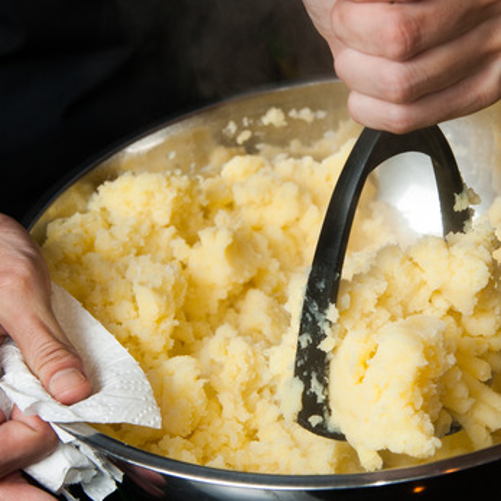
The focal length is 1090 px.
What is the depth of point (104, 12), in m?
0.710
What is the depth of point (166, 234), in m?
0.624
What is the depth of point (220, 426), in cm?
55.2
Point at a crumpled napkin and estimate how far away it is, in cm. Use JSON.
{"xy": [100, 406], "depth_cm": 47.4}
